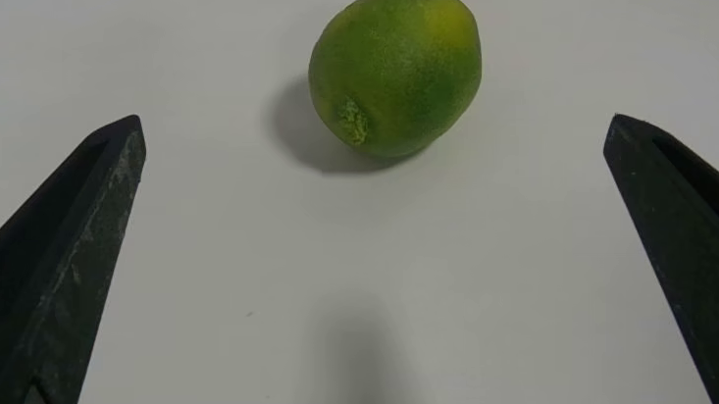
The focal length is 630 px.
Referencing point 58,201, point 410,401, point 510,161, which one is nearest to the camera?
point 58,201

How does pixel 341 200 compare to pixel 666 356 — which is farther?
pixel 341 200

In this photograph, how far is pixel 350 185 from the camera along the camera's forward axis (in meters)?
0.290

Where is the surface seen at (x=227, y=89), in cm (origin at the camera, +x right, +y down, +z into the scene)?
(-7.2, -6.1, 33.4)

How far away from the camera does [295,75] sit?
343mm

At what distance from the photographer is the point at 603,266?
264 mm

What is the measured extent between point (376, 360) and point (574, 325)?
7.6 centimetres

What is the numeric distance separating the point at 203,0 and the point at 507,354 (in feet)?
0.942

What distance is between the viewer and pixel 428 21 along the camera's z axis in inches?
10.32

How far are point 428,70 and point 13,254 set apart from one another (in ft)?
0.663

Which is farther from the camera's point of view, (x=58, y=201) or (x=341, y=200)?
(x=341, y=200)

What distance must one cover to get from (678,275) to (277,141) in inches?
8.87

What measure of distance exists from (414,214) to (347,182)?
34mm

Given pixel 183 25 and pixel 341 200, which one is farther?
pixel 183 25

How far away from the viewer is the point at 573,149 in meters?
0.307

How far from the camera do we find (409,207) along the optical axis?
28.3 cm

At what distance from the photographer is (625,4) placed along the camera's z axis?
0.392 meters

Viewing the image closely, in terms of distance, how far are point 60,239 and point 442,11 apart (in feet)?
0.706

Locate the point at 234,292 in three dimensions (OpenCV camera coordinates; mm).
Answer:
(-50, 36, 252)

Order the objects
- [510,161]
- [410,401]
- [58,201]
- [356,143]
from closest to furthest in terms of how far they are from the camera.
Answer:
[58,201]
[410,401]
[356,143]
[510,161]

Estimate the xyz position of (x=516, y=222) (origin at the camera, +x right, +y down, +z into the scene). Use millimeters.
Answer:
(67, 8, 278)

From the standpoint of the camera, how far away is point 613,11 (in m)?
0.387

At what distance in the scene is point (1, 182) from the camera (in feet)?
0.944
